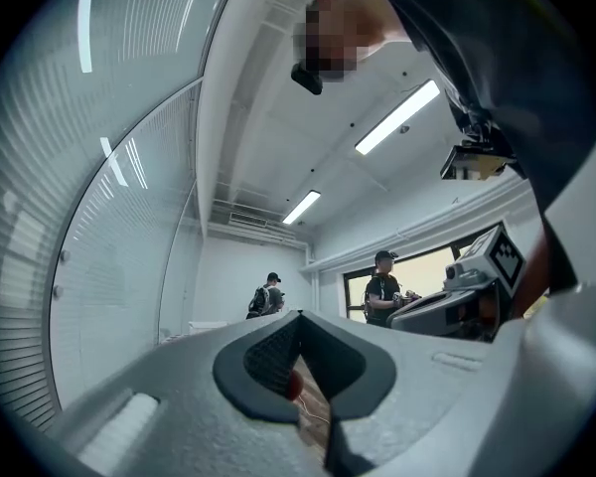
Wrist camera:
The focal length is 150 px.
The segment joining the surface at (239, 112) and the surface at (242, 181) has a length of 1.47 m.
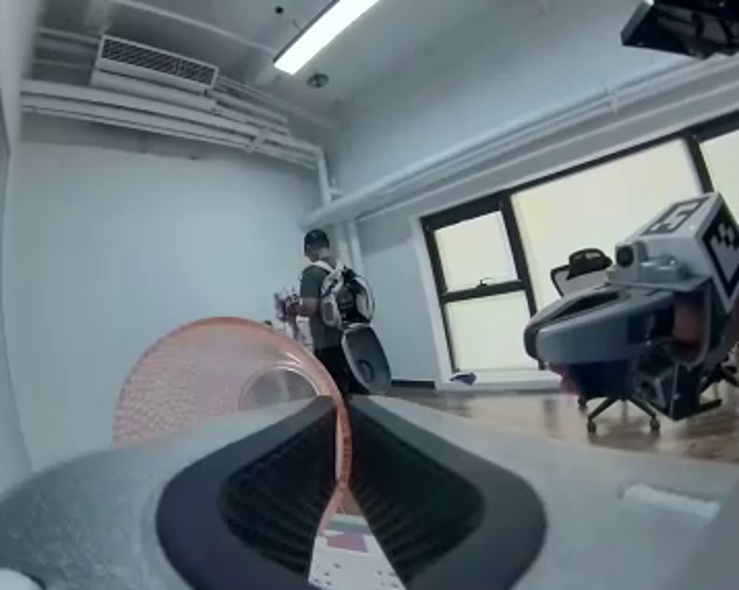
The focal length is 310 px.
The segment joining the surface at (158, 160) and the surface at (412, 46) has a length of 2.59 m.
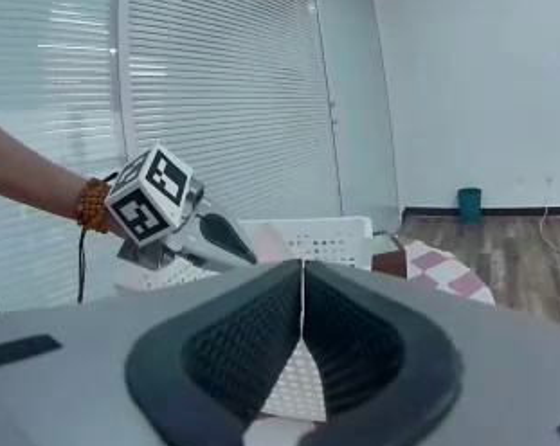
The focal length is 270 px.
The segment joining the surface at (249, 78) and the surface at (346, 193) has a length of 0.94 m.
